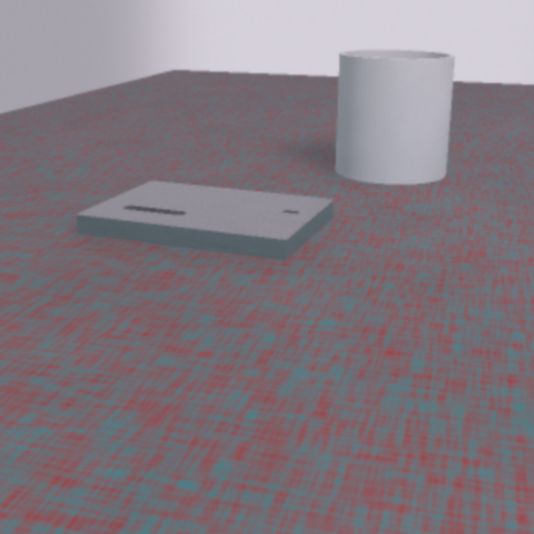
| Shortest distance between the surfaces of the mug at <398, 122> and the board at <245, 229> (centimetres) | 9 centimeters |
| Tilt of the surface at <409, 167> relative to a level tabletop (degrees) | 90° |
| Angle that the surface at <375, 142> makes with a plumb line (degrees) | 0° |
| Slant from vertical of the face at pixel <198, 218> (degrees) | 90° |
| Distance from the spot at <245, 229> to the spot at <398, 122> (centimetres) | 17 centimeters |
